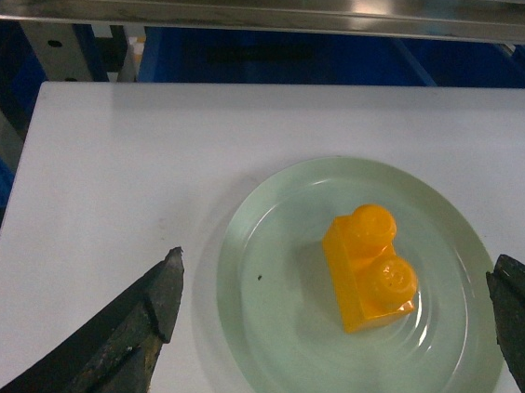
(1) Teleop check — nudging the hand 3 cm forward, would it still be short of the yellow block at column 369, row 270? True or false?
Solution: true
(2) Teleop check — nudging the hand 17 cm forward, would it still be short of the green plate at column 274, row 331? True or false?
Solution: false
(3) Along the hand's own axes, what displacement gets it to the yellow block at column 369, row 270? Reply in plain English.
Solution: In the end effector's own frame, reaching the yellow block at column 369, row 270 takes a move of 2.7 cm right, 7.0 cm down and 7.7 cm forward.
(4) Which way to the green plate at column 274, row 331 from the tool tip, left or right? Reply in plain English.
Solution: The side of the gripper that the green plate at column 274, row 331 is on is the left.
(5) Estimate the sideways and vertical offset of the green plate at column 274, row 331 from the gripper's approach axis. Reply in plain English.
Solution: The sideways and vertical offset from the gripper's axis to the green plate at column 274, row 331 is 2.5 cm left and 11.1 cm down.
